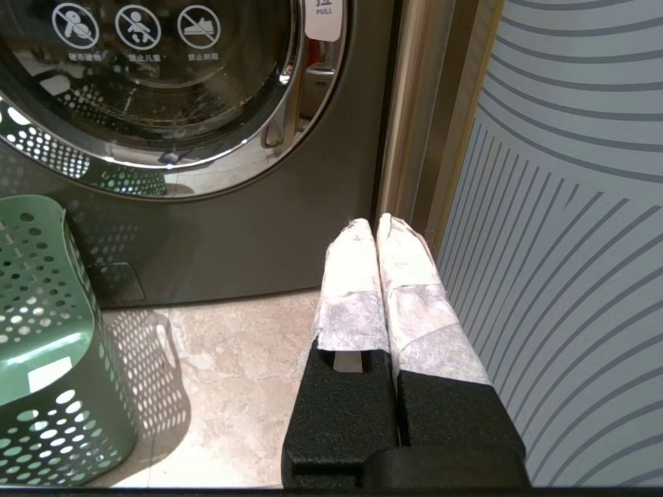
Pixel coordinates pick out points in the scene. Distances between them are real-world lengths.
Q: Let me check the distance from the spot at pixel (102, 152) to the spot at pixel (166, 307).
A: 0.362 m.
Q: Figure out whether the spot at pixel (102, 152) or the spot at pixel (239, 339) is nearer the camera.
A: The spot at pixel (102, 152).
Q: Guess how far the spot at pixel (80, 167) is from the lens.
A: 0.654 m.
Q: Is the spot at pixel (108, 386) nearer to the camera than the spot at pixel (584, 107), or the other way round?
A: The spot at pixel (584, 107).
